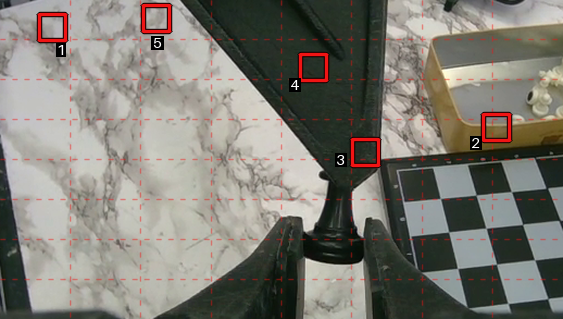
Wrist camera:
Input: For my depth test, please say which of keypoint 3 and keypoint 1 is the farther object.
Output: keypoint 1
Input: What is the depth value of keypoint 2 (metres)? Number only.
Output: 0.384
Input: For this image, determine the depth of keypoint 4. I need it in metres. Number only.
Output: 0.130
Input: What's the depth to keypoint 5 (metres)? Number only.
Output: 0.578
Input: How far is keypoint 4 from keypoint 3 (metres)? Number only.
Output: 0.028
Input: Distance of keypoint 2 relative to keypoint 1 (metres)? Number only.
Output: 0.502
